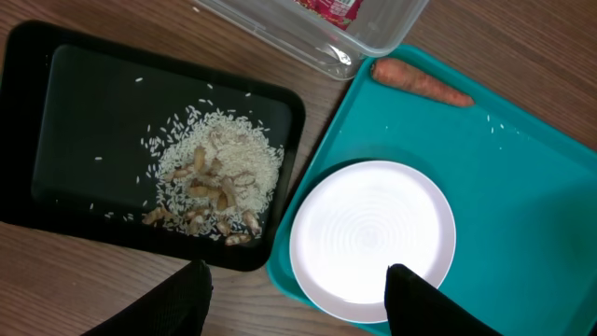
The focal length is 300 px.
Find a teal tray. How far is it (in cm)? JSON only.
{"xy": [513, 173], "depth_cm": 35.6}
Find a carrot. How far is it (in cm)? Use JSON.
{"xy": [395, 74], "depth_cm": 30.3}
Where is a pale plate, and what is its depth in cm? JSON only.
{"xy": [374, 219], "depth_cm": 34.4}
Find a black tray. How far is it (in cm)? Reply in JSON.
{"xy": [77, 110], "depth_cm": 30.7}
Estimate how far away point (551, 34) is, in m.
0.340
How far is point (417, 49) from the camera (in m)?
0.312
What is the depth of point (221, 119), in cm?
31.8
